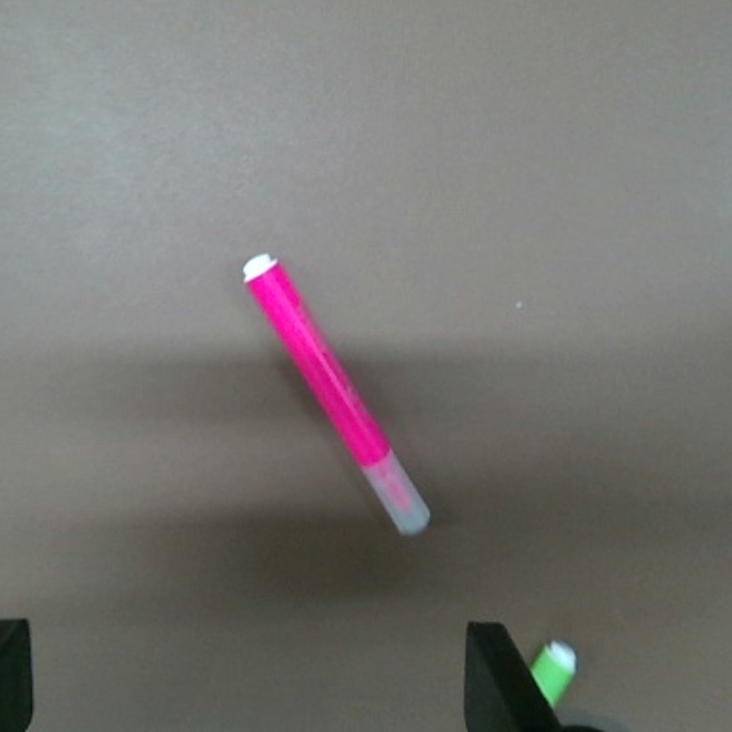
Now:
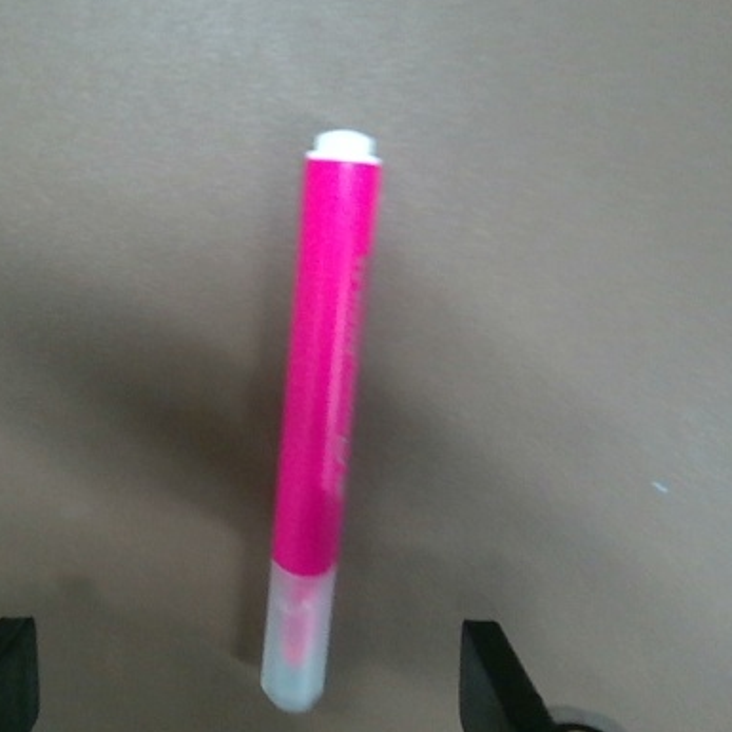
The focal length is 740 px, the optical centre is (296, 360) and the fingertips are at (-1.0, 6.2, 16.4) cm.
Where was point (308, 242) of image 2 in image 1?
[272, 316]
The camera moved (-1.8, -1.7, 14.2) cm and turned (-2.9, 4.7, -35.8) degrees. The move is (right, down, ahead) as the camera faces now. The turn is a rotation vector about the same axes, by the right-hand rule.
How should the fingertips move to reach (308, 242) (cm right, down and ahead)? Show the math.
In image 1: (272, 316)
Lens distortion: small
With the camera's turn undone = (272, 316) rotated by (2.9, -4.7, 35.8) degrees = (257, 256)
Shift in x = 257 - 308 = -51 px
Pixels from centre = 257 - 296 = -39 px
Depth = (focal length * move right - pixels from centre * move ahead) / shift = (740 * (-1.8) - (-39) * 14.2) / (-51) = (-1332 - (-553.8)) / (-51) = -778.2 / (-51) = 15.3 cm
Right of the camera = (x - centre x) * depth / focal length = (308 - 296) * 15.3 / 740 = 0.2 cm
Down from the camera = (y - centre y) * depth / focal length = (242 - 360) * 15.3 / 740 = -2.4 cm
Offset = (right, down, depth) - fingertips = (0.2, -2.4, 15.3) - (-1.0, 6.2, 16.4) = (1.2, -8.6, -1.1) cm
Would closing now pinch that exact spot? no
